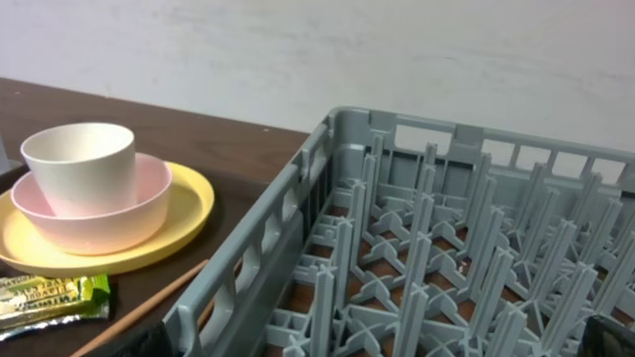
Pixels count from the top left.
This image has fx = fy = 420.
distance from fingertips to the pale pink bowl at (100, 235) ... 12 inches
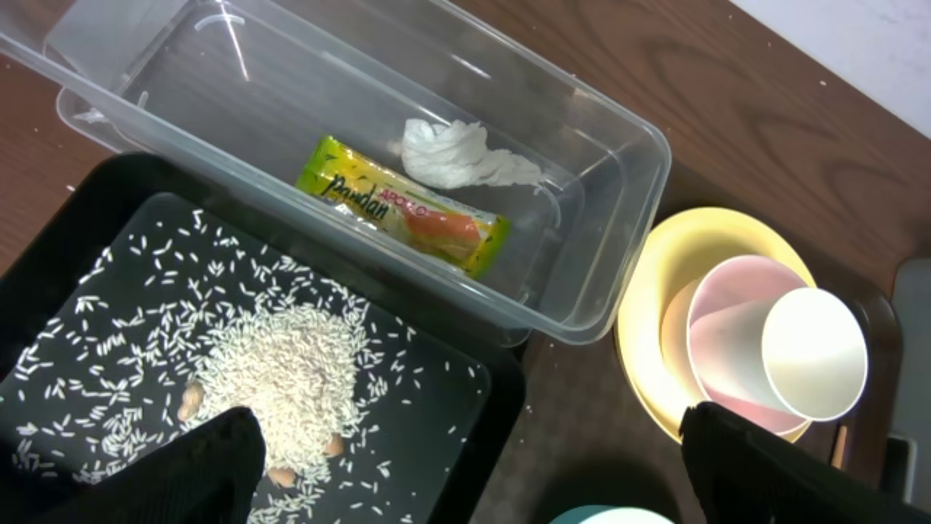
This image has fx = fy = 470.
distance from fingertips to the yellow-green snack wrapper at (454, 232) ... 9 inches
